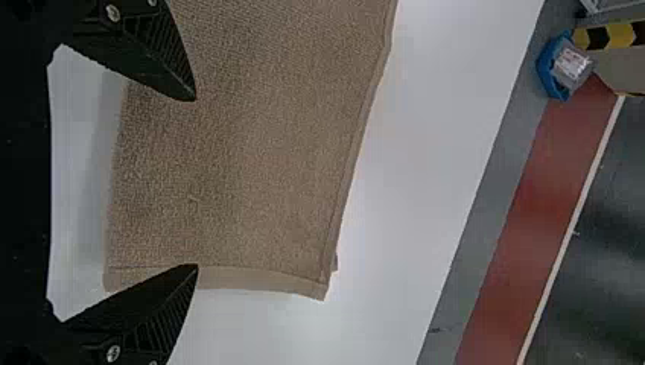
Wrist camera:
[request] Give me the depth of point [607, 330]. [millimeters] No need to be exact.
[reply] 3393
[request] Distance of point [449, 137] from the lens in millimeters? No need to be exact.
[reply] 329
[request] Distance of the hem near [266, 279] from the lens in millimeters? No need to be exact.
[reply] 251
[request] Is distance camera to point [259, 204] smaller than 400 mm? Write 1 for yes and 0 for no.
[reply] 1
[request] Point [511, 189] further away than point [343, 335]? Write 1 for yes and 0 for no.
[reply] 1
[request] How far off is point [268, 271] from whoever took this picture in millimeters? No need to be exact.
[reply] 251
